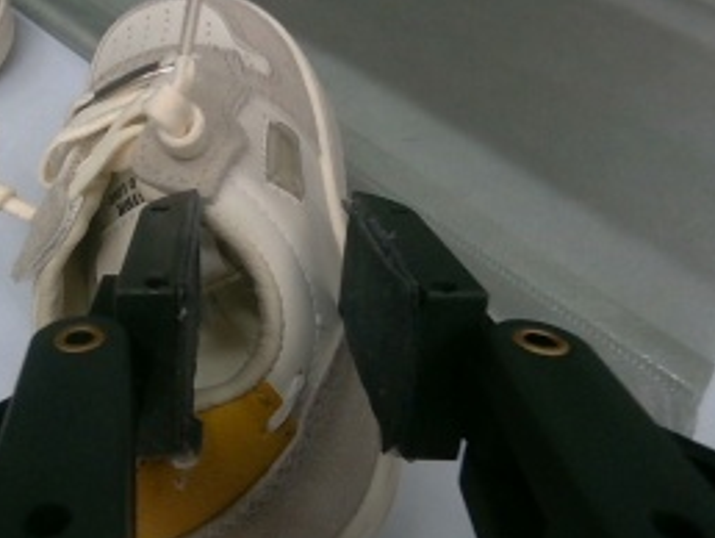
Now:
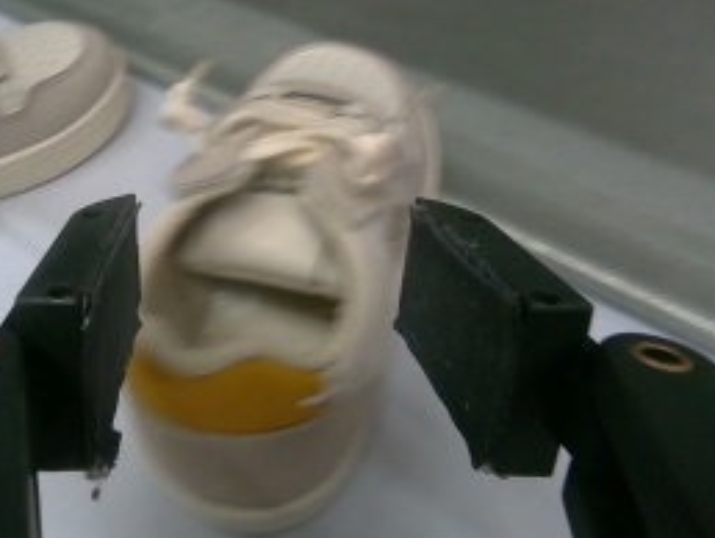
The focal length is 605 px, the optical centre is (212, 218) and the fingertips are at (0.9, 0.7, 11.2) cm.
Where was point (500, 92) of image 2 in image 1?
[413, 94]
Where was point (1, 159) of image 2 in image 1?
out of view
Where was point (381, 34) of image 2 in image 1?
[305, 11]
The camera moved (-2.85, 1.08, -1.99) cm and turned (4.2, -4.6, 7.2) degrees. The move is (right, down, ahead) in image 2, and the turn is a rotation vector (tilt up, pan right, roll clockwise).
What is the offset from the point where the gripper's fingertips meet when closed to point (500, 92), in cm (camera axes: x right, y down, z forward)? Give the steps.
Same point in image 1: (413, 94)
Lens distortion: small
With the camera's turn undone = (413, 94) rotated by (-4.2, 4.6, -7.2) degrees = (450, 109)
Disparity in x = 450 - 500 = -50 px
Pixels from centre = 450 - 212 = 238 px
Depth = (focal length * move right - pixels from centre * move ahead) / disparity = (605 * (-2.85) - 238 * (-1.99)) / (-50) = (-1724.25 - (-473.62)) / (-50) = -1250.63 / (-50) = 25.0 cm
Right of the camera = (x - centre x) * depth / focal length = (500 - 212) * 25.0 / 605 = 11.9 cm
Down from the camera = (y - centre y) * depth / focal length = (92 - 218) * 25.0 / 605 = -5.2 cm
From the fingertips = (right, down, depth) - fingertips = (11.9, -5.2, 25.0) - (0.9, 0.7, 11.2) = (11.0, -5.9, 13.8) cm
Would closing now pinch that exact spot? no
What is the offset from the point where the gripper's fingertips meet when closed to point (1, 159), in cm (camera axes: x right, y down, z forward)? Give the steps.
Same point in image 1: out of view, so can't triangulate
Estimated depth: about 22.3 cm
Right of the camera = (x - centre x) * depth / focal length = (1 - 212) * 22.3 / 605 = -7.8 cm
Down from the camera = (y - centre y) * depth / focal length = (159 - 218) * 22.3 / 605 = -2.2 cm
From the fingertips = (right, down, depth) - fingertips = (-7.8, -2.2, 22.3) - (0.9, 0.7, 11.2) = (-8.7, -2.9, 11.1) cm
Would closing now pinch that exact spot? no
